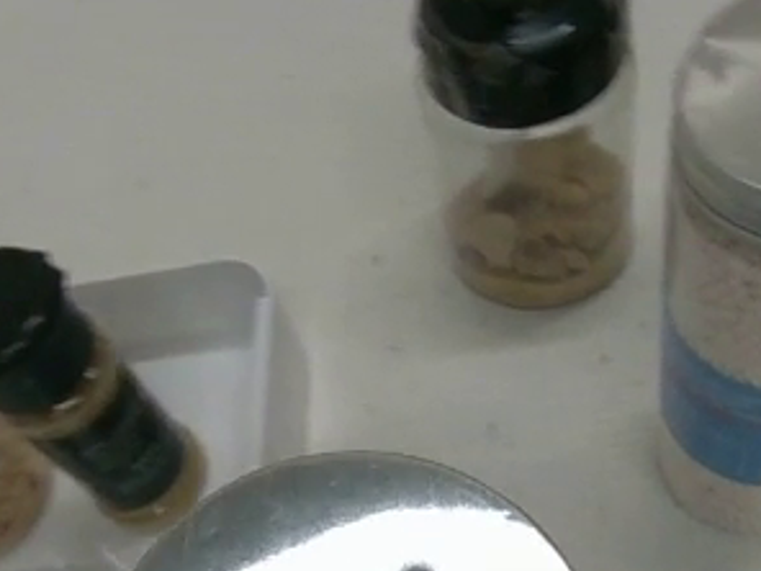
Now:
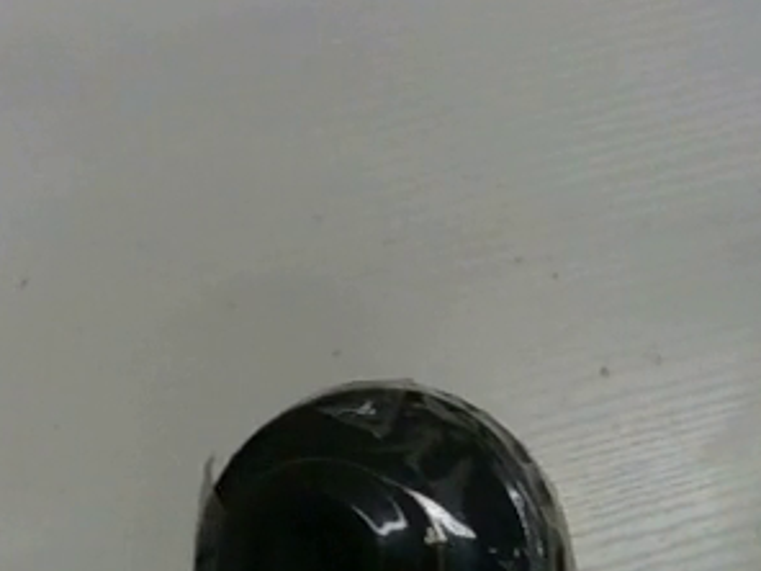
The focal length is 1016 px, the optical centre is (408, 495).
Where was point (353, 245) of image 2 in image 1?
hidden
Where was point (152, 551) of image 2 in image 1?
[352, 216]
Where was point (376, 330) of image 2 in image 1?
hidden
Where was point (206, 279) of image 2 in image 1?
[415, 72]
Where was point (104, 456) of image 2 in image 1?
[328, 164]
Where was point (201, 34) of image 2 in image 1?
out of view
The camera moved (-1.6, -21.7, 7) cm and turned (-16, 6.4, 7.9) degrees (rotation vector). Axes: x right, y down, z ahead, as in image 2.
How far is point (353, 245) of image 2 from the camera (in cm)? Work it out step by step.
Match in image 1: hidden, so can't triangulate
Depth by eye ~ 27.4 cm
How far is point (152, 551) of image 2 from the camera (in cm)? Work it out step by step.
Match in image 1: (352, 216)
Lens distortion: small
Corrected for the turn = (352, 216) rotated by (16, -6.4, -7.9) degrees = (157, -110)
Disparity in y = -110 - 551 = -661 px
Pixels from centre = -110 - 495 = -605 px
Depth = (focal length * move down - pixels from centre * move ahead) / disparity = (1016 * (-21.7) - (-605) * 7) / (-661) = (-22047.2 - (-4235)) / (-661) = -17812.2 / (-661) = 26.9 cm
